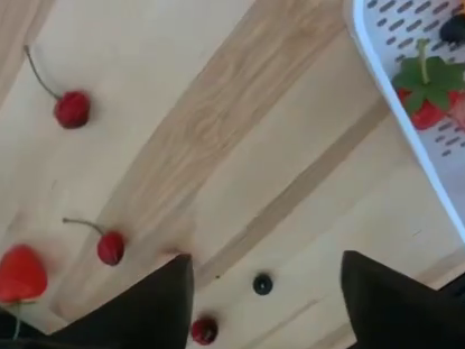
How far left or right, up or down, and forward or back must the fingertips move to reach the strawberry @ (427, 95)? A rough figure will do. -> 4 in to the right / 2 in up / 4 in forward
How far is the small dark berry @ (261, 284) in front of your fingers, counting only the gripper's forward direction? A rough figure will do. -> approximately 6 in
Up or down, and how much, to bring the fingers in line with the small dark berry @ (261, 284) in the wrist camera picture? A rough figure will do. -> 4 in down
